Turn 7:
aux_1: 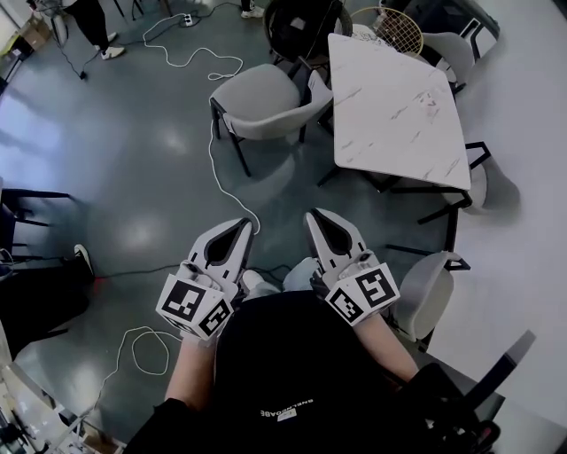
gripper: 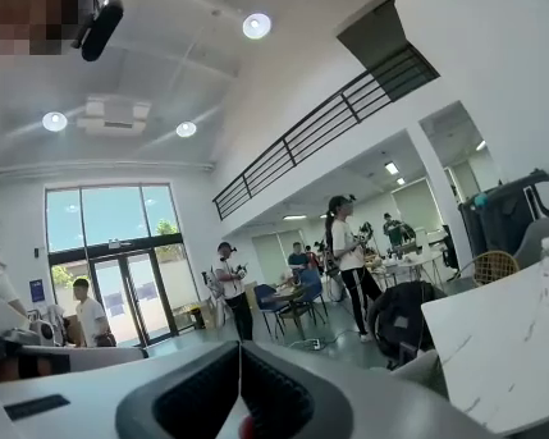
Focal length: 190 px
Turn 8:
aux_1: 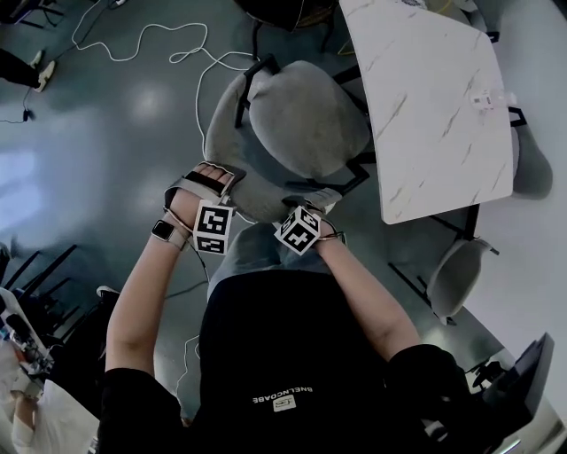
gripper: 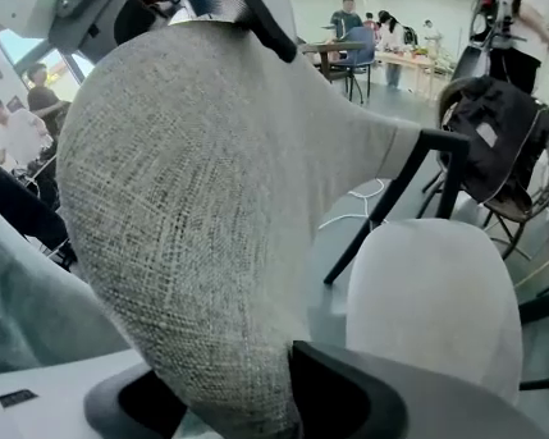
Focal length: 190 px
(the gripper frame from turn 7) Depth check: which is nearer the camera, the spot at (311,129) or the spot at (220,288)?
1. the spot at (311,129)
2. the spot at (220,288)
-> 2. the spot at (220,288)
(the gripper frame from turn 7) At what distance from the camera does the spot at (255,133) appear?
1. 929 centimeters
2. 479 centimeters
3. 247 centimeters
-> 2. 479 centimeters
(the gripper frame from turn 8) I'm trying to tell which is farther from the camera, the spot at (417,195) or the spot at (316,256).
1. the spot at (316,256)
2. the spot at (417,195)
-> 2. the spot at (417,195)
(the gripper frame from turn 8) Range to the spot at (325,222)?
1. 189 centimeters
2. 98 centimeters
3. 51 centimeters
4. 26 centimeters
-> 2. 98 centimeters
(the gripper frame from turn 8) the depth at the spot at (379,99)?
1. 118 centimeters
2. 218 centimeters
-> 2. 218 centimeters
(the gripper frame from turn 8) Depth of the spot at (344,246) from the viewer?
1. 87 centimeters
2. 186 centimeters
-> 1. 87 centimeters
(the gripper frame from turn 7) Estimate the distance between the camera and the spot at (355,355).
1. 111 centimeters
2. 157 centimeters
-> 2. 157 centimeters
